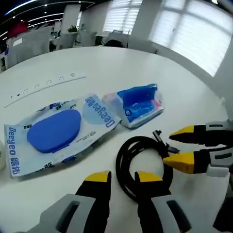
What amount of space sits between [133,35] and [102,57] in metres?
2.324

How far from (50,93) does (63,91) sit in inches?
1.70

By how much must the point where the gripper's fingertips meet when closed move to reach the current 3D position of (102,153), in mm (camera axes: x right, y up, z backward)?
(-36, -4, -43)

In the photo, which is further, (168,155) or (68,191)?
(168,155)

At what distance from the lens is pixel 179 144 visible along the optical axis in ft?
0.645

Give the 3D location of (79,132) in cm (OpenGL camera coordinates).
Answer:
(-6.8, -2.7, -17.5)

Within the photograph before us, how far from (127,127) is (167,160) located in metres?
0.104

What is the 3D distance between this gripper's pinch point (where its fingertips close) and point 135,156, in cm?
5.3

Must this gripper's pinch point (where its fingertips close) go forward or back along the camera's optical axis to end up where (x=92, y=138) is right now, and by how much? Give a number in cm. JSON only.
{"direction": "forward", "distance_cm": 4.6}

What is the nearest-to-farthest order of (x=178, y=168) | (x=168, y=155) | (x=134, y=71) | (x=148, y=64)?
1. (x=178, y=168)
2. (x=168, y=155)
3. (x=134, y=71)
4. (x=148, y=64)

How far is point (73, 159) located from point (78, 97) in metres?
0.143

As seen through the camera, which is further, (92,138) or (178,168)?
(92,138)

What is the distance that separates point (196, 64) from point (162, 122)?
6.338 ft

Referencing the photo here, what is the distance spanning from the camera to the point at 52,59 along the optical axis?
1.432 ft

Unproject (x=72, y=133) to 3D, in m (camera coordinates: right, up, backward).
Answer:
(-0.077, -0.028, -0.166)

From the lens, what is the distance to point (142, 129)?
0.685 ft

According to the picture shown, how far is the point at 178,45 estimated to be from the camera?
144.9 cm

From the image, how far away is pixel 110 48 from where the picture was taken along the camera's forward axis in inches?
26.67

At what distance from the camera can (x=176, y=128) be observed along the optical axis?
0.730 feet

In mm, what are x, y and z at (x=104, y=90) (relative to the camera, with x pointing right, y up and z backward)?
(-34, 69, -273)

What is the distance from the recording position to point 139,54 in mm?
659

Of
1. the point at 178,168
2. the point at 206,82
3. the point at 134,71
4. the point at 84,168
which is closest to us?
the point at 178,168

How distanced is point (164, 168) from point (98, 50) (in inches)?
28.22

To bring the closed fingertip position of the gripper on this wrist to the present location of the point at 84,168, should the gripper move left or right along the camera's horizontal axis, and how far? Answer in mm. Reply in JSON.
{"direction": "left", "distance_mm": 65}

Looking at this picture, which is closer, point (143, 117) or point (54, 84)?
point (143, 117)

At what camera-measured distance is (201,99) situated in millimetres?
368

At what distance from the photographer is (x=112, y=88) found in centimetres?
28.6
